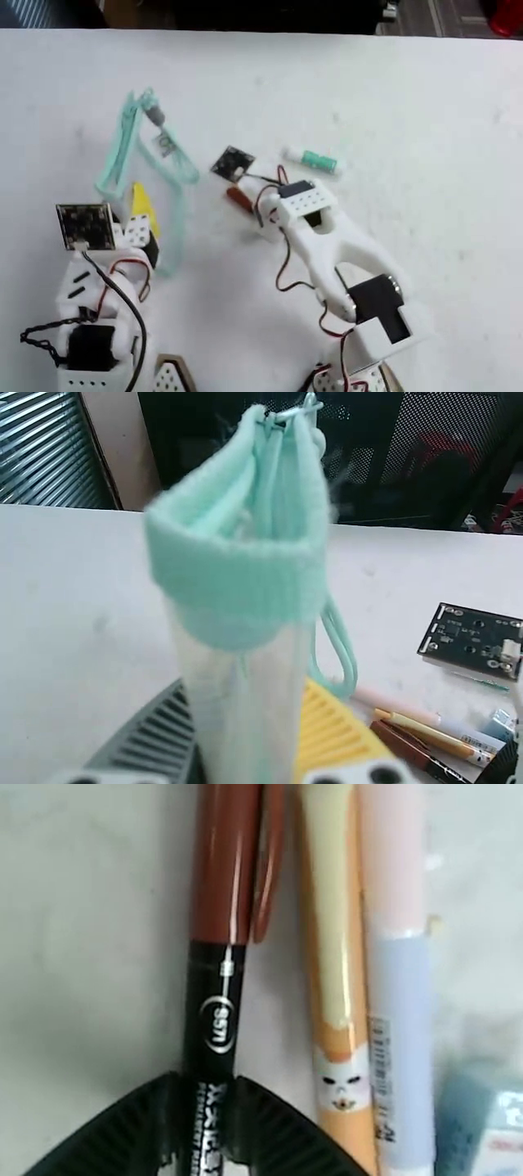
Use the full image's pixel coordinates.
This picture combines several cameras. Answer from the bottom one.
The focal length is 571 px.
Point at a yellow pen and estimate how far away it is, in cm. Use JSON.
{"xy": [335, 964], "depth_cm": 11.0}
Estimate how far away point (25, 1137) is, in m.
0.120
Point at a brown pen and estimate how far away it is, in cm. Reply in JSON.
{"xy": [224, 861], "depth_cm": 10.3}
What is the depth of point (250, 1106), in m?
0.111
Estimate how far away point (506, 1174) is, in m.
0.114
